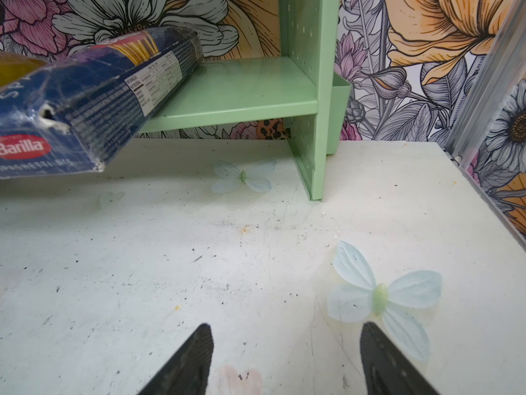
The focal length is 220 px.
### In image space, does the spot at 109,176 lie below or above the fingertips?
above

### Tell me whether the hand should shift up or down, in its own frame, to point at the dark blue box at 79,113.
up

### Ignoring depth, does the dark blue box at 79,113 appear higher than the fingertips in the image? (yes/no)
yes

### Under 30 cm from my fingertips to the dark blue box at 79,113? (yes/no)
yes

